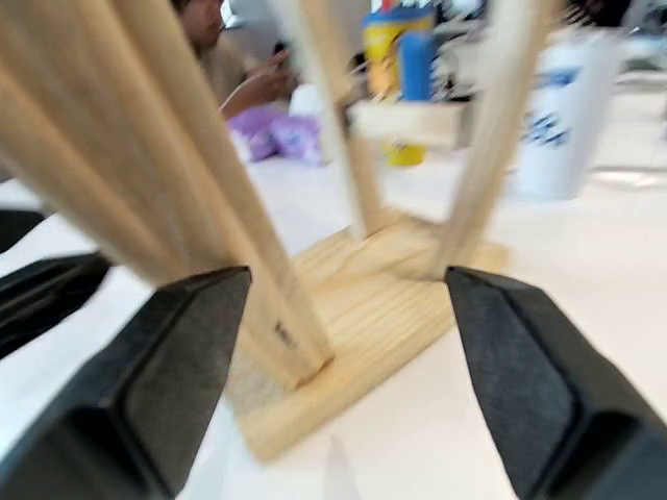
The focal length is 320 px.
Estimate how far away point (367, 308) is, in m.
0.231
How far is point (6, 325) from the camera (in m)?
0.121
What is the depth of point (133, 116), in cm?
7.5
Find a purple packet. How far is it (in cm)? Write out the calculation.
Location: (295, 134)
Edges: (297, 116), (297, 158)
Apparent size = 158 − 116 = 42 px
True size ≈ 7.1 cm
Depth = focal length × true size ÷ apparent size = 320 × 7.1 ÷ 42 = 54.1 cm
